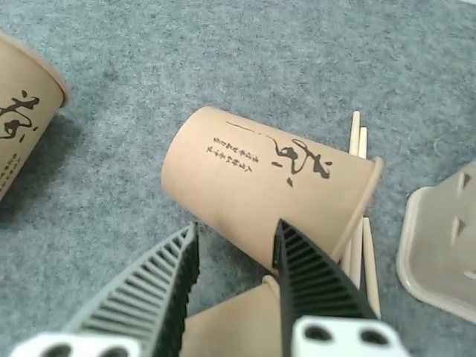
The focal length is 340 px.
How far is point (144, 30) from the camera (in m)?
0.253
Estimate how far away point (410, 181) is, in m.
0.216
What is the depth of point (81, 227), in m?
0.193
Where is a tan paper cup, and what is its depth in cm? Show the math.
Location: (243, 174)
Edges: (163, 165), (356, 223)
Size in pixels = sqrt((356 - 163)**2 + (223 - 165)**2) = 202 px
Real size ~ 8.8 cm
Depth = focal length * real size / size in pixels = 340 * 8.8 / 202 = 14.8 cm
